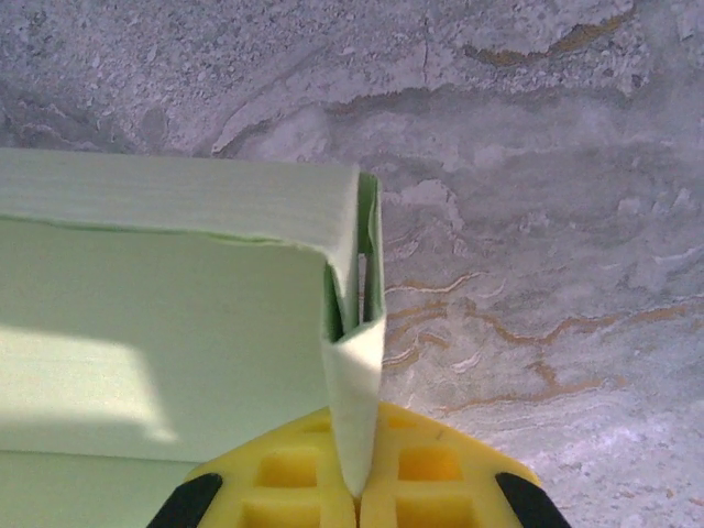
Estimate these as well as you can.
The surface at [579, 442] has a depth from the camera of 114 millimeters.
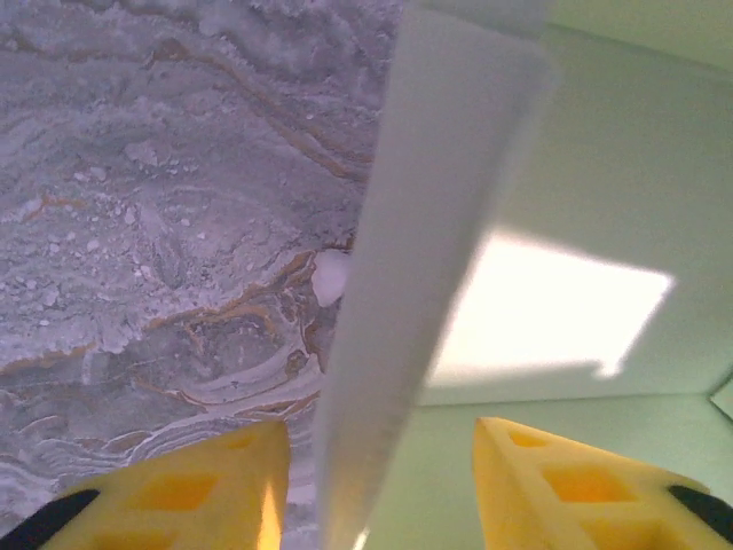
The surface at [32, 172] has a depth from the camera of 146 millimeters.
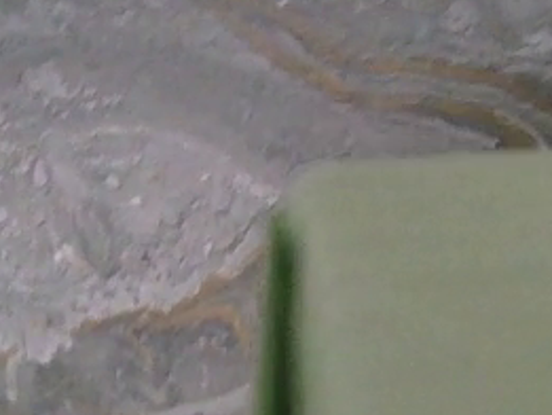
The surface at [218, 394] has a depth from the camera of 189 millimeters.
